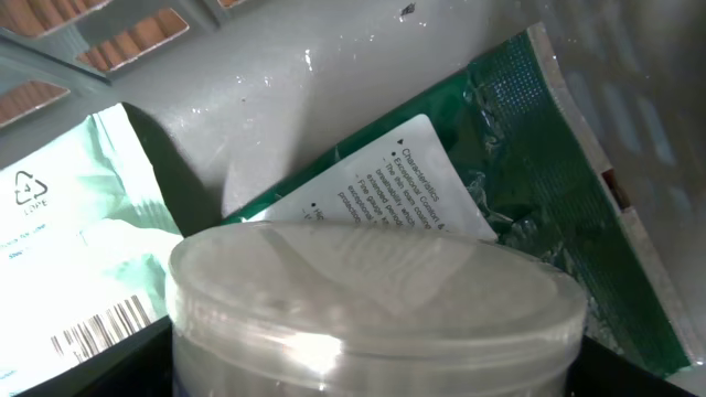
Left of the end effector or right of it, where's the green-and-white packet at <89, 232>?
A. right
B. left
B
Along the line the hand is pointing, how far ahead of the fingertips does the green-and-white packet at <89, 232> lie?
1.3 centimeters
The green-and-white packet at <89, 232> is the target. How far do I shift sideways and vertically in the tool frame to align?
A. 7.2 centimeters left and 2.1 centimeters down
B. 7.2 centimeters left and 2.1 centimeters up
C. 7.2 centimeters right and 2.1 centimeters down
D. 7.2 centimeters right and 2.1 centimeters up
B
